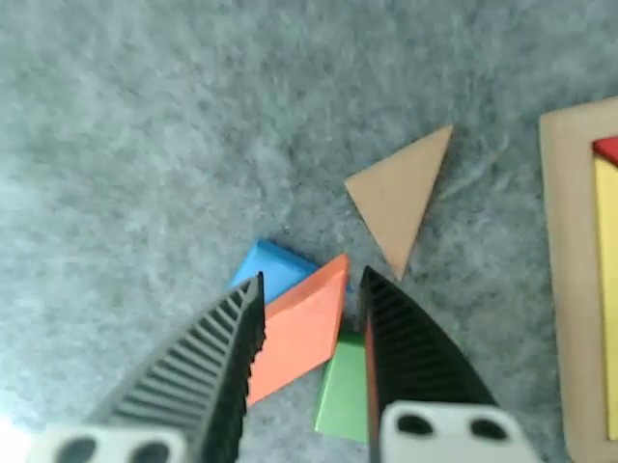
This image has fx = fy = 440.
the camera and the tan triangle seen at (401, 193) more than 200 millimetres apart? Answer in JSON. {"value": false}
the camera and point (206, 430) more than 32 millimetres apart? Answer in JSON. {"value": true}
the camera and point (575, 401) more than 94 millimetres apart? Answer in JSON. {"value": true}
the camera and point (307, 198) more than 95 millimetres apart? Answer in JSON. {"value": true}
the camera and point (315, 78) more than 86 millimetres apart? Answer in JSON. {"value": true}
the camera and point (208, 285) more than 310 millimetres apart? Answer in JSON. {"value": false}
